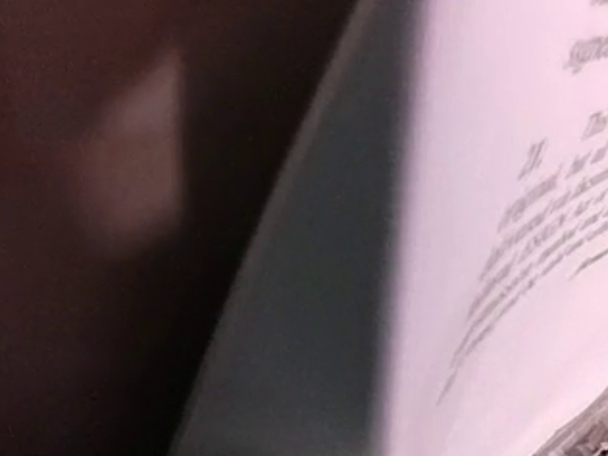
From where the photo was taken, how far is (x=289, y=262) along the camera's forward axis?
2.50 inches

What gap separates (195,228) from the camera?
0.175ft

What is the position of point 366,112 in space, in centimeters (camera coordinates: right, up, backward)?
(0.5, 1.0, -5.6)

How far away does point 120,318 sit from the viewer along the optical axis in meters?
0.055

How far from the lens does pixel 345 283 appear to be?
2.76 inches

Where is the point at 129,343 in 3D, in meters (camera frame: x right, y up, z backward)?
(-0.015, -0.010, -0.057)

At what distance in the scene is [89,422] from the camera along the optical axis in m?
0.061

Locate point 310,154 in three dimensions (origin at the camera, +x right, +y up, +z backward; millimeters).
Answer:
(1, 6, -56)

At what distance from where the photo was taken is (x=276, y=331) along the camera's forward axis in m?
0.069

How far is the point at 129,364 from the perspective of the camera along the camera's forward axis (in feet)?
0.194

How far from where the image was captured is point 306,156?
0.055 metres

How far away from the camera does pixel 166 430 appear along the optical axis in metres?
0.069
